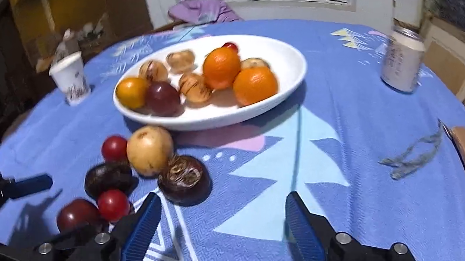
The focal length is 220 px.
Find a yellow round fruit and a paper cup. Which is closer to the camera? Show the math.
Yellow round fruit: at (150, 150), depth ≈ 17.2 cm
Paper cup: at (69, 77), depth ≈ 30.5 cm
Compare the depths: 17.2 < 30.5
Closer to the camera: yellow round fruit
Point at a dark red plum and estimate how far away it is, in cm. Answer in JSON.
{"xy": [77, 216], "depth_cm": 12.7}
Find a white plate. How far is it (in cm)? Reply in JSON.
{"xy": [293, 65], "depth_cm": 26.4}
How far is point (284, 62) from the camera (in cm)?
28.3
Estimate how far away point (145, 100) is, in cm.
22.4
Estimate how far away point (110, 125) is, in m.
0.262
